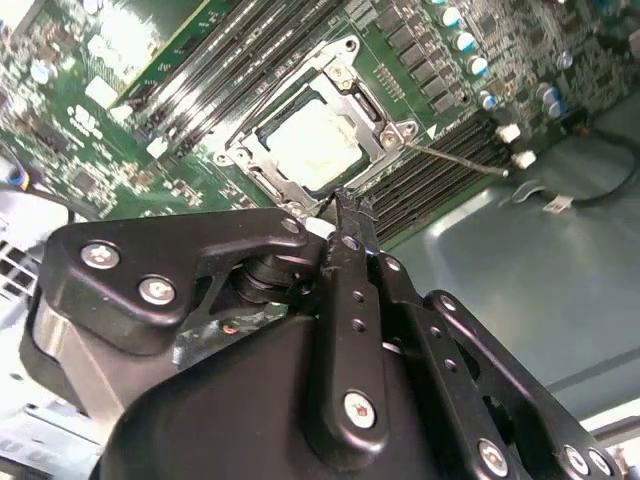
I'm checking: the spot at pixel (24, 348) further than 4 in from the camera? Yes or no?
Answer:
no
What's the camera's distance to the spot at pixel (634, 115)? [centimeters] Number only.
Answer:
20.2
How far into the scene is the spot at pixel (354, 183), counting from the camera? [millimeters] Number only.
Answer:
239
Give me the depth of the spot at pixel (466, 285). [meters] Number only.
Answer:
0.214
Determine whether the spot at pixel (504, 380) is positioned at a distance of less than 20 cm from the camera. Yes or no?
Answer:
yes
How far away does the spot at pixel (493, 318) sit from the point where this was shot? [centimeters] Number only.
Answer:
19.0
